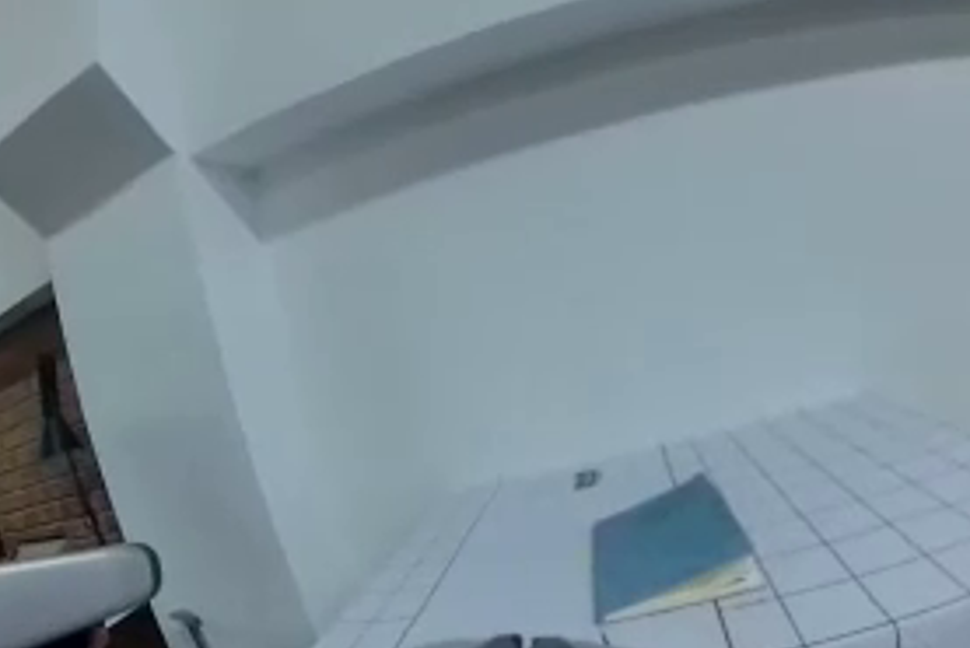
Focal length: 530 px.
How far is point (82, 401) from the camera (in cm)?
83.8
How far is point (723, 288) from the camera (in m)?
0.840
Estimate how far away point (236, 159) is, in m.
0.840
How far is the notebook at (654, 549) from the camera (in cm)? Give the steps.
True size ~ 15.1 cm
Edges: (592, 563), (740, 532)
Apparent size = sqrt((740 - 592)**2 + (563 - 532)**2) = 151 px
Distance from the camera = focal length * true size / apparent size = 530 * 15.1 / 151 = 53.0 cm
